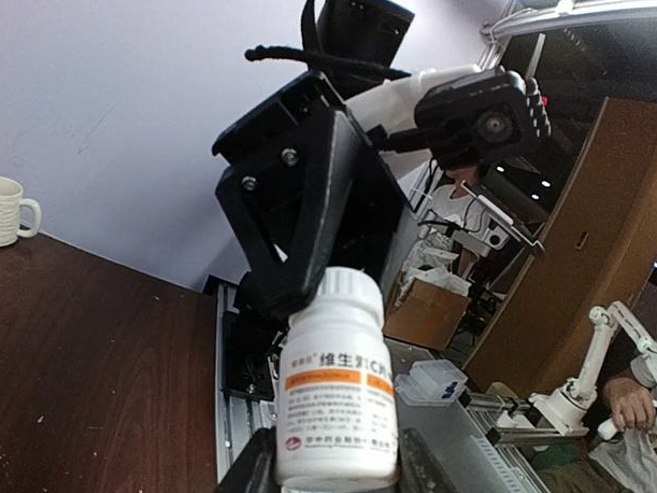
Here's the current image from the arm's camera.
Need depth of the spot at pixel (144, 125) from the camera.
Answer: 564 millimeters
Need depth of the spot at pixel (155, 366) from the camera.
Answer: 399 millimeters
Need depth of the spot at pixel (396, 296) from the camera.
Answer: 796 millimeters
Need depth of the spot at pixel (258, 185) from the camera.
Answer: 147 millimeters
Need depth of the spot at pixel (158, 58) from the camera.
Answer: 531 millimeters
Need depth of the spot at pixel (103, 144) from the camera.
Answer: 552 millimeters
